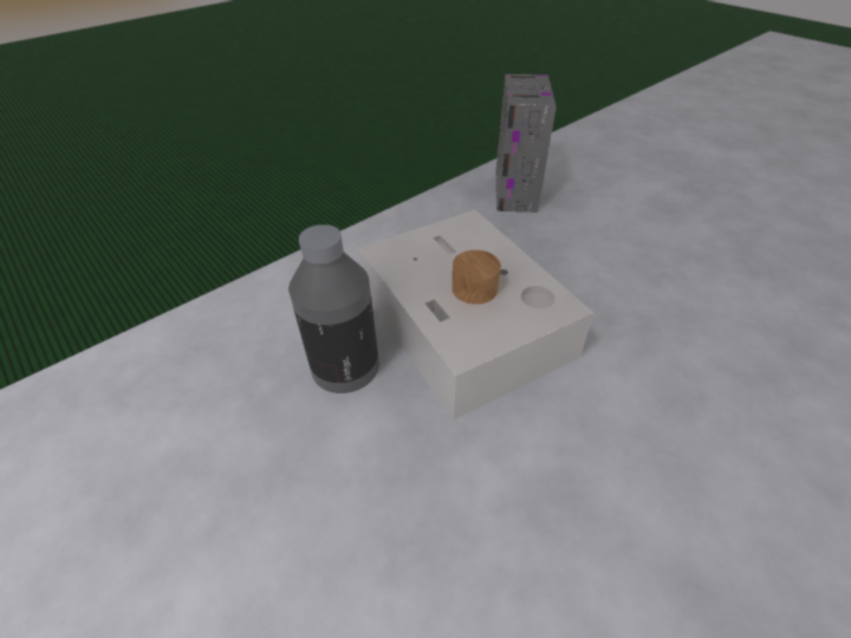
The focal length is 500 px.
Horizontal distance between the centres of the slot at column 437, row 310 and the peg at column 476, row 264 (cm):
4.4 cm
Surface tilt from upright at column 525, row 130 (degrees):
0°
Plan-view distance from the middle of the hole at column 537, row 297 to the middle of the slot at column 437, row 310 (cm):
9.0 cm
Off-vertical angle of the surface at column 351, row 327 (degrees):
0°
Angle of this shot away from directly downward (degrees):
45°
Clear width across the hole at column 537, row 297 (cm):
3.0 cm
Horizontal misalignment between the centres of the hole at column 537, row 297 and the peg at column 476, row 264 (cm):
5.6 cm
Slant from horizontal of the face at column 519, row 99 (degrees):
1°
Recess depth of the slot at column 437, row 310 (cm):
1.4 cm
